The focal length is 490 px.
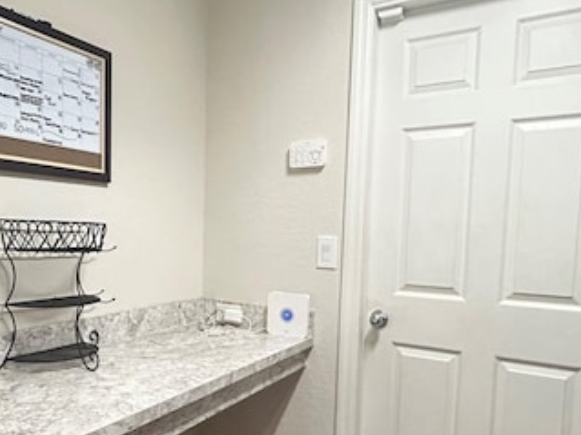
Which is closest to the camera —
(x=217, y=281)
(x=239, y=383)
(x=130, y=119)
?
(x=239, y=383)

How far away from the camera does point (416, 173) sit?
184 cm

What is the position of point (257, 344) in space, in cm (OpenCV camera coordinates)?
(-13, 49, 177)

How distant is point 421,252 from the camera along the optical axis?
5.94 ft

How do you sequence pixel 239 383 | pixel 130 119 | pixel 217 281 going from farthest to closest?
1. pixel 217 281
2. pixel 130 119
3. pixel 239 383

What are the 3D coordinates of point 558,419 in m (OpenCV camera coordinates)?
(0.86, 0.67, 1.59)

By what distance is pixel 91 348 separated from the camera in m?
1.47

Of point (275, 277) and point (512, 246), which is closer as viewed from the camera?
point (512, 246)

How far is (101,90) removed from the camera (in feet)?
5.53

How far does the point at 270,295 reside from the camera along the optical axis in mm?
1996

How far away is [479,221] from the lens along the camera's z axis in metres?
1.73

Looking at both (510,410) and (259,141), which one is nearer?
(510,410)

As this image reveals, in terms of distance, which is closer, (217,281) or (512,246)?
(512,246)

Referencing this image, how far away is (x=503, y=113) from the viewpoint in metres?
1.71

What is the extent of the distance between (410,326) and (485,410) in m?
0.37

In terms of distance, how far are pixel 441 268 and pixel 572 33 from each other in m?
0.82

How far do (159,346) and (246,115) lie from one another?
1033 mm

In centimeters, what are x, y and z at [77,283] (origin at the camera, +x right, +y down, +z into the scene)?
(-73, 23, 158)

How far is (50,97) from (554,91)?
1585mm

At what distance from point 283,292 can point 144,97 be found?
94 cm

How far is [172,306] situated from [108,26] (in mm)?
1084

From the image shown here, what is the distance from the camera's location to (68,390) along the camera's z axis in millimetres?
1158

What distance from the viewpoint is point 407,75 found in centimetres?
188
